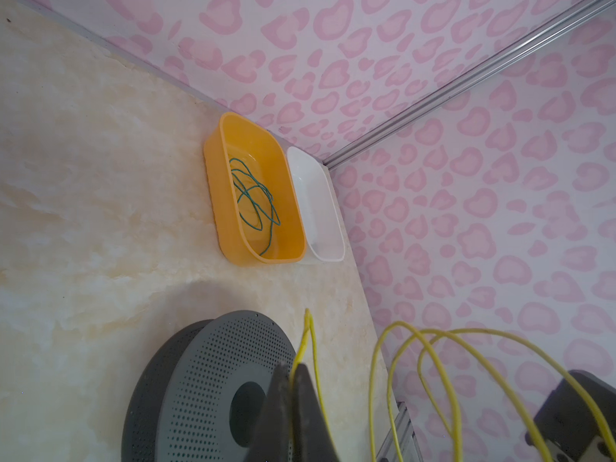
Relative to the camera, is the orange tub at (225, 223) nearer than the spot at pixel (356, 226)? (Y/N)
Y
